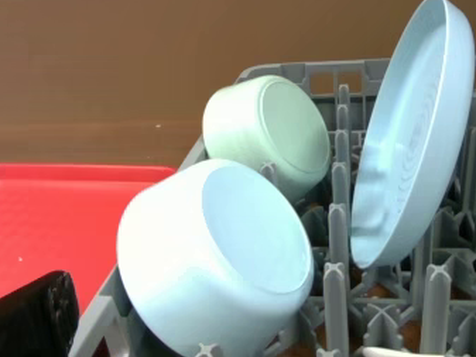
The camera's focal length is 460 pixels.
What width must the gripper clear to close on the cup seen at (212, 241)? Roughly is fine. 108 millimeters.
